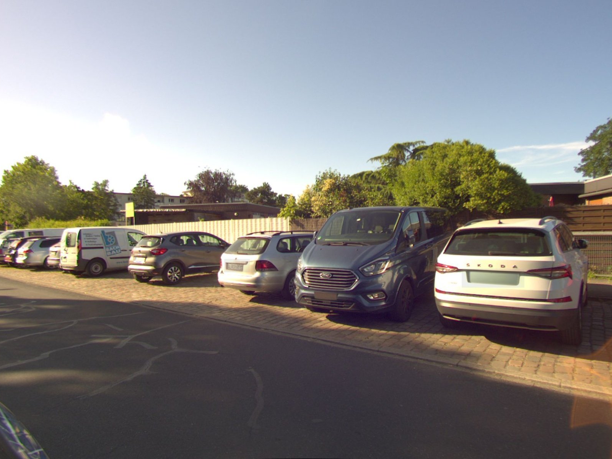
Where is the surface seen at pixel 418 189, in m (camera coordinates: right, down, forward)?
(3.68, -1.28, 12.48)

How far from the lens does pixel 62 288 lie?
11564mm

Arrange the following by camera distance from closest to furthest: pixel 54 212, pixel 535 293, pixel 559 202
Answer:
pixel 535 293 → pixel 559 202 → pixel 54 212

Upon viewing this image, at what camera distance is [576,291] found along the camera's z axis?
441 centimetres

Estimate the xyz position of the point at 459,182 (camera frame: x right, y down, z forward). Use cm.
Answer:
(483, -145, 1198)

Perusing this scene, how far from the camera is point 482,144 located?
39.3 feet

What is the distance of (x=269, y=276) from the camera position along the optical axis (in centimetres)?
791

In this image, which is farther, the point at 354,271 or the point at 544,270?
the point at 354,271

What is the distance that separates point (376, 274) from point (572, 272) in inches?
98.4

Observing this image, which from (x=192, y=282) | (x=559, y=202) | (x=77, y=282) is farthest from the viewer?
(x=77, y=282)

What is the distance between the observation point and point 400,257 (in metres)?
6.24

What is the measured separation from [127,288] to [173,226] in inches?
431

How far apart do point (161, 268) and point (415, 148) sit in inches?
571

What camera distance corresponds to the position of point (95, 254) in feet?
45.6

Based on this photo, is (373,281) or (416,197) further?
(416,197)

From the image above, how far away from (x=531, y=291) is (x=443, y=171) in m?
8.26

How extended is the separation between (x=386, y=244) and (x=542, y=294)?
2.32 metres

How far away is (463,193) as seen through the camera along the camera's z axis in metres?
11.5

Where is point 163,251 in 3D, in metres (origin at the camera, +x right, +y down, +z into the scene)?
(-4.14, 0.62, 11.17)

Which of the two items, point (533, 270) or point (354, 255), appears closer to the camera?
point (533, 270)

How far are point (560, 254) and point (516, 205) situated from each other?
6.78 meters

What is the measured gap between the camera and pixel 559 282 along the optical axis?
4.47 metres

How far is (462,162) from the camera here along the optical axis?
11.3 m
